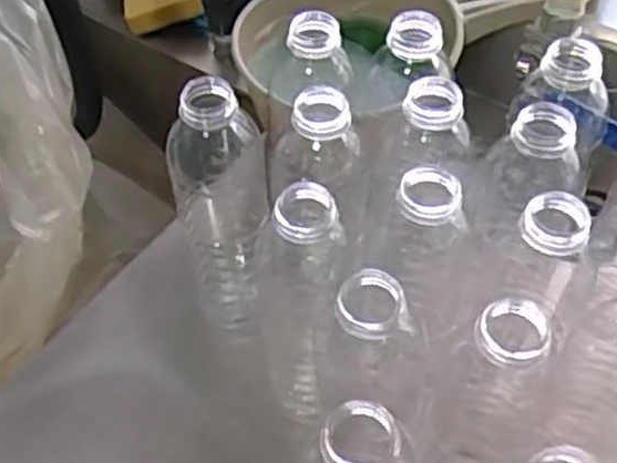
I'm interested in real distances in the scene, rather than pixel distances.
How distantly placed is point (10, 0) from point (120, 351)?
327 mm

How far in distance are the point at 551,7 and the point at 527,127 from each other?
0.143 m

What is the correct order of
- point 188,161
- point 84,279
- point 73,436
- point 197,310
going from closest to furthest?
point 188,161 → point 73,436 → point 197,310 → point 84,279

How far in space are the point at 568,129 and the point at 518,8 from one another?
8.90 inches

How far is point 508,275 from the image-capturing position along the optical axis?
0.515 meters

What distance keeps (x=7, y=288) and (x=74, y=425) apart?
0.506ft

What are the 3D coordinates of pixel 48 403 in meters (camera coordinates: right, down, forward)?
(-0.181, 0.120, 0.563)

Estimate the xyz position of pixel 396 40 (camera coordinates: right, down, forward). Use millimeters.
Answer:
(53, -117, 504)

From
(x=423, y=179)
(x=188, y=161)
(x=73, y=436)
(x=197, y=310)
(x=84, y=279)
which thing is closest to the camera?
(x=423, y=179)

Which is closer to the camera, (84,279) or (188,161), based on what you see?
(188,161)

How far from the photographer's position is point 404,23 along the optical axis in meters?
0.502

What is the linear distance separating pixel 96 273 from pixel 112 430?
0.753ft

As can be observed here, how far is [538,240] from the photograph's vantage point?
1.354ft

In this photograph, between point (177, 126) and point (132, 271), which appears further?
point (132, 271)

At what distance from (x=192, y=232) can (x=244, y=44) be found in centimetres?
17.6

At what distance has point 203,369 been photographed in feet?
1.975

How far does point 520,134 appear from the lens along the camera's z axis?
0.450 m

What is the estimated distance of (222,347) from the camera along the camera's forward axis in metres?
0.611

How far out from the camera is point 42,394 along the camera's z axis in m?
0.565

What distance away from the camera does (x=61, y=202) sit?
0.612 m

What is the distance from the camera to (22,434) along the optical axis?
1.806 ft

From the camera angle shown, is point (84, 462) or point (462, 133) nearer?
point (462, 133)

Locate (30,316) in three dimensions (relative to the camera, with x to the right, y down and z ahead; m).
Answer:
(-0.214, 0.065, 0.620)
